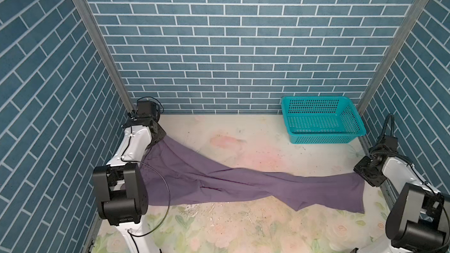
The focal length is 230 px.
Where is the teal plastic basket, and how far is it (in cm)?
(306, 120), 121.6 cm
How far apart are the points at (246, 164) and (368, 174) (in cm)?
48.0
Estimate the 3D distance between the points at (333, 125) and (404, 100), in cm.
32.7
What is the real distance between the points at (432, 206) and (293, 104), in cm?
77.2
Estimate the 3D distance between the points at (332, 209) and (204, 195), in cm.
49.9
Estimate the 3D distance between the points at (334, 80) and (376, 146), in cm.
46.4
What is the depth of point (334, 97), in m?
1.178
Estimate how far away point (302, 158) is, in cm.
107.8
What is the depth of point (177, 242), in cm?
83.3
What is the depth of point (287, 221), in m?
0.886
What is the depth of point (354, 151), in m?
1.096
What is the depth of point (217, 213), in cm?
90.1
